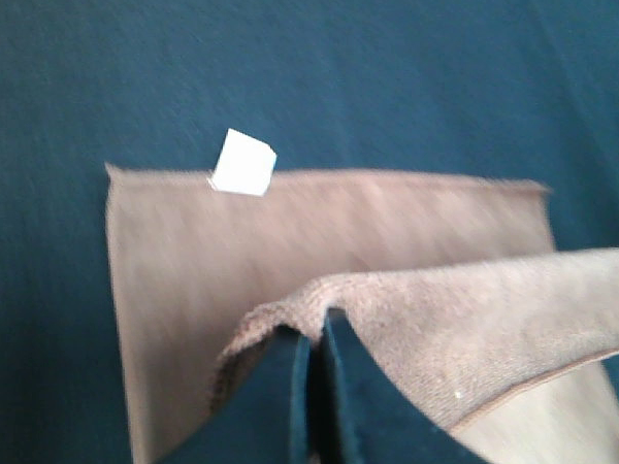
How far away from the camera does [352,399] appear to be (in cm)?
8.0

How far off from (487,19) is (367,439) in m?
0.51

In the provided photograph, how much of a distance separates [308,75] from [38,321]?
8.95 inches

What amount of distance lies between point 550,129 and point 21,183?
1.430 feet

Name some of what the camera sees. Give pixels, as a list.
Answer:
- small white tag (241, 162)
- towel (322, 234)

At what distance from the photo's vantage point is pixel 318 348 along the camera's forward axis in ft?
0.34

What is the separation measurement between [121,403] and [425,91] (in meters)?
0.32

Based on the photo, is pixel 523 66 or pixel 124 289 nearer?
pixel 124 289

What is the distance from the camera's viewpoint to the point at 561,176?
0.45 m

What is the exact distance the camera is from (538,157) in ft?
1.46

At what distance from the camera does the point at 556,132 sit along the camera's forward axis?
477mm

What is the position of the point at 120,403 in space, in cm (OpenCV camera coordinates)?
(-7.8, 7.1, 21.6)

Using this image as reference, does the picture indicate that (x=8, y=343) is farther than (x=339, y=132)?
No

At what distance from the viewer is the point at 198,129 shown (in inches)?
11.36

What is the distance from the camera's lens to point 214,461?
0.06 metres

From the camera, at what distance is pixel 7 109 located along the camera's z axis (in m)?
0.24

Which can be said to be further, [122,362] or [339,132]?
[339,132]

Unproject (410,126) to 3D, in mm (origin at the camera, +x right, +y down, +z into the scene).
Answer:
(76, -80, 381)
